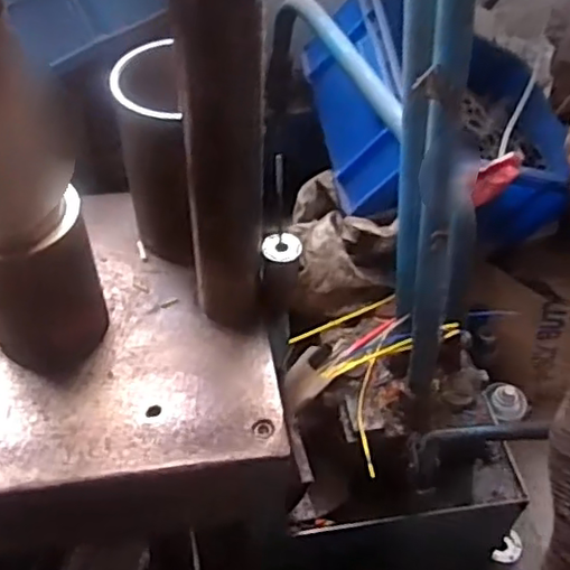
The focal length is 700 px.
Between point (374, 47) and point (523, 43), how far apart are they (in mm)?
417

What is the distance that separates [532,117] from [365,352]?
1.900ft

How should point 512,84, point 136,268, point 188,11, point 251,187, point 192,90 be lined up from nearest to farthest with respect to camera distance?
point 188,11, point 192,90, point 251,187, point 136,268, point 512,84

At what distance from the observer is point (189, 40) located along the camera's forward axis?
50.4 centimetres

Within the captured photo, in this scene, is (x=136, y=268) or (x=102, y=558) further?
(x=102, y=558)

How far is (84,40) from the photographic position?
793mm

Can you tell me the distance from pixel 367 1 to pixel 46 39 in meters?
0.401

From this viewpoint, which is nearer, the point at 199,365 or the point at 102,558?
the point at 199,365

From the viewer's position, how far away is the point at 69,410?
638 millimetres

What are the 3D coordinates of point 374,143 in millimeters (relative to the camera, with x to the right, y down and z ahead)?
(106, -165, 870)

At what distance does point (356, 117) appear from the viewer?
89.5 centimetres

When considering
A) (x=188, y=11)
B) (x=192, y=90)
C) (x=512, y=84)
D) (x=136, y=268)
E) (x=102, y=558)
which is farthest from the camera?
(x=512, y=84)

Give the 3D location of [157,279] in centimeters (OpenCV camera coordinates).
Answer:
(-13.7, -0.4, 75.0)

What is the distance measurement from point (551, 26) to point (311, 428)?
2.903ft

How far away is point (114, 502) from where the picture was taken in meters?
0.917

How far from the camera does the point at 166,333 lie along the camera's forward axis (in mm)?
705

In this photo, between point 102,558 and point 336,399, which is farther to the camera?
point 102,558

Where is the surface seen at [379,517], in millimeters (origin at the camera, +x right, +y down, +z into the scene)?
(104, 260, 758)

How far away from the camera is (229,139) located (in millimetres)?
577

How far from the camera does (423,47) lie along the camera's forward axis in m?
0.549

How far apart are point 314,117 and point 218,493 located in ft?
1.747

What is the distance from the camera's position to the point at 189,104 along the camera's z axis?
0.549 m

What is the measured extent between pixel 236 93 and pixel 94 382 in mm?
299
